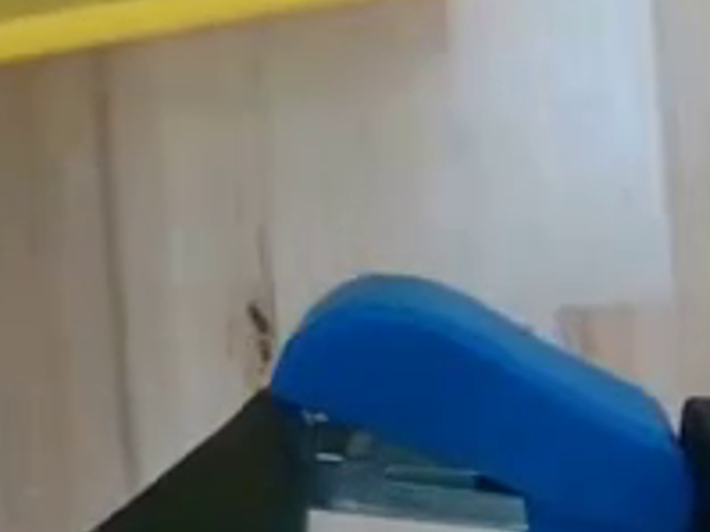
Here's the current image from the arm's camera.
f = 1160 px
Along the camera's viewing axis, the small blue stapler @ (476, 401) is 100 mm out.
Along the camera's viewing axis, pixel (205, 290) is 201 mm out.
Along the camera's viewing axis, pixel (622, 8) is 200 mm out.
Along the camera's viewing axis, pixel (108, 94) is 200 mm out.
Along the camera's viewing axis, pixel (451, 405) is 100 mm out.
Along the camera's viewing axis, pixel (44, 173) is 200 mm out.
